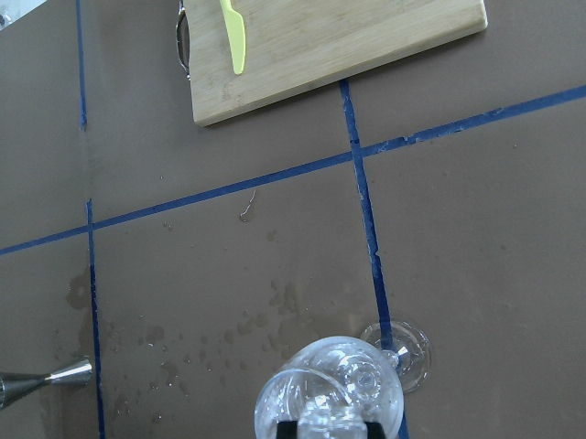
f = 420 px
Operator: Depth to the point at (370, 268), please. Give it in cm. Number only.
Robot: 41.6
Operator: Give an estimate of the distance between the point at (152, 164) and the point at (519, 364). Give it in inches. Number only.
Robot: 18.5
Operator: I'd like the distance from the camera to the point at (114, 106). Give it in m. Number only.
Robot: 0.603
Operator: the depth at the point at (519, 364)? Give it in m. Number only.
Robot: 0.351
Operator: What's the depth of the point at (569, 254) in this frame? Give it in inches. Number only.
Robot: 13.5
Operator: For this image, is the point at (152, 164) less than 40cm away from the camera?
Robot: No
